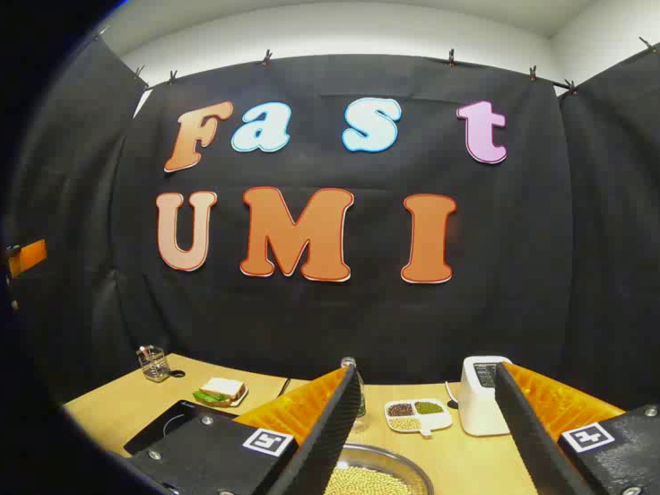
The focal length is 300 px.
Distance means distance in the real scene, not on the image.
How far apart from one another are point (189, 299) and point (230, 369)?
301 millimetres

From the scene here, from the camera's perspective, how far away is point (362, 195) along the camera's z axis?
85.7 centimetres

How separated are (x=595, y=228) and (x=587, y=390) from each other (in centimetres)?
64.3

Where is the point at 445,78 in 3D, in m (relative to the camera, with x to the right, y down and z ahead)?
(0.389, -0.759, 0.877)

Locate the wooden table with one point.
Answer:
[475, 468]

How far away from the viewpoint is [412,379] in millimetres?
801

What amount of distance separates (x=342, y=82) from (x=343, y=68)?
0.318 ft

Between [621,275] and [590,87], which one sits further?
[590,87]

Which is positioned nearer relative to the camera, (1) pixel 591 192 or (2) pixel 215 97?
(1) pixel 591 192

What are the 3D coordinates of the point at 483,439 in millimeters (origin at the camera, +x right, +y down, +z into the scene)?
(276, 476, 415)

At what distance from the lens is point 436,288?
81.0 centimetres

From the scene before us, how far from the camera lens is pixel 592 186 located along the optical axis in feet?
2.195

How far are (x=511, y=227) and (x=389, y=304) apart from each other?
488 millimetres

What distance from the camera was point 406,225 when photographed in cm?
83.5

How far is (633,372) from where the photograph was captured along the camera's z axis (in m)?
0.372

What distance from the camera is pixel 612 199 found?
0.572 meters

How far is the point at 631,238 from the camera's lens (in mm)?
484
